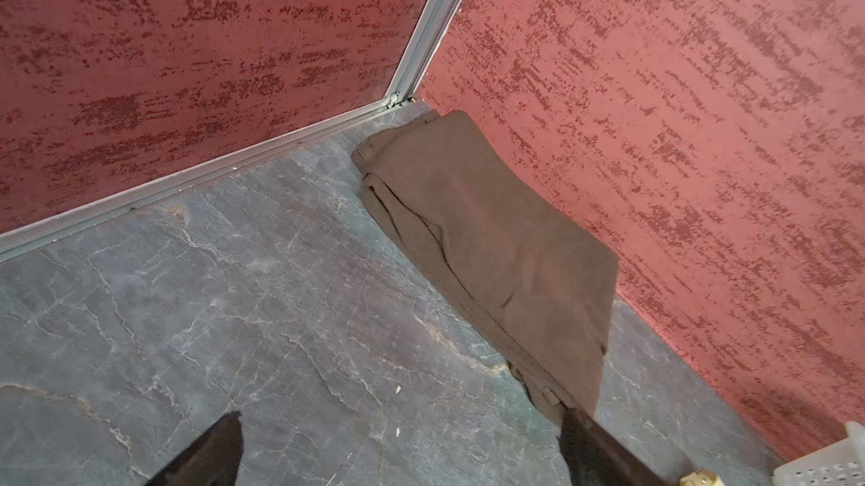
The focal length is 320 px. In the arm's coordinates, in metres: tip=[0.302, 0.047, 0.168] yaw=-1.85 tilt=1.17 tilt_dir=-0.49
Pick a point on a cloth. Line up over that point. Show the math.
Cloth: pixel (522, 272)
Where the gripper would land: (287, 473)
Gap right in the picture ≈ 0.208 m
Gap up in the picture ≈ 0.176 m
Picture right, in the arm's axes = (cos(yaw), sin(yaw)) = (cos(-1.85), sin(-1.85)) = (-0.276, -0.961)
Picture up, in the arm's axes = (-sin(yaw), cos(yaw)) = (0.961, -0.276)
Move = gap right × picture right + gap up × picture up = 0.208 × (-0.276, -0.961) + 0.176 × (0.961, -0.276) = (0.112, -0.248) m
Target = tip + move = (0.302, 0.047) + (0.112, -0.248) = (0.414, -0.201) m
Length of the move = √(0.112² + (-0.248)²) = 0.272 m
Lined up before the move (within 0.02 m)? 0.272 ≥ 0.02, so no
